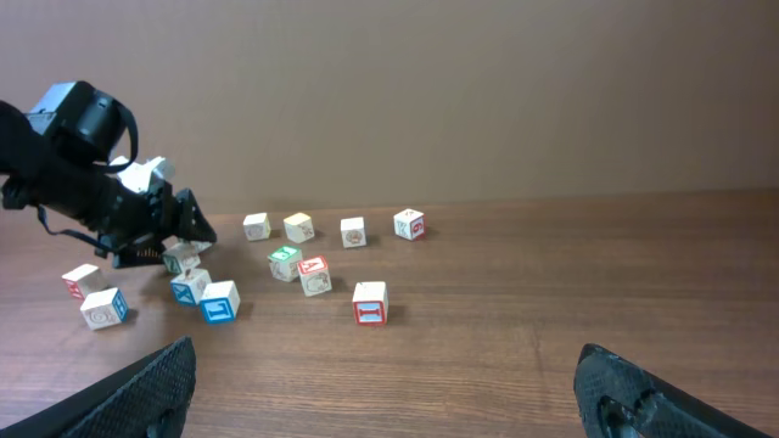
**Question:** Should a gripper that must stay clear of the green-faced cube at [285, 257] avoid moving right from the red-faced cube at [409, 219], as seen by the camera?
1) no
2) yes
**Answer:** 1) no

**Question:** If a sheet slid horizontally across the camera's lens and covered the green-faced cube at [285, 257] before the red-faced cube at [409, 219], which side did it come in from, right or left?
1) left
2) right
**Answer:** 1) left

